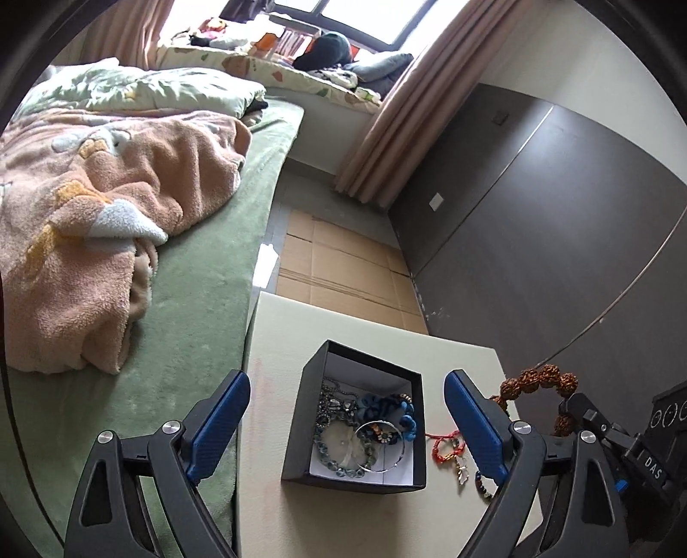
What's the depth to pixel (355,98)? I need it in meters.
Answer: roughly 1.229 m
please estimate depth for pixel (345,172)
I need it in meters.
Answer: roughly 1.457 m
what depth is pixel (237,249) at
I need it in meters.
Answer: roughly 0.318 m
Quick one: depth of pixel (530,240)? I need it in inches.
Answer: roughly 29.8 in
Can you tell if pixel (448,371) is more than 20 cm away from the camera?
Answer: yep
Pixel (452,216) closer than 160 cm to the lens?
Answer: yep
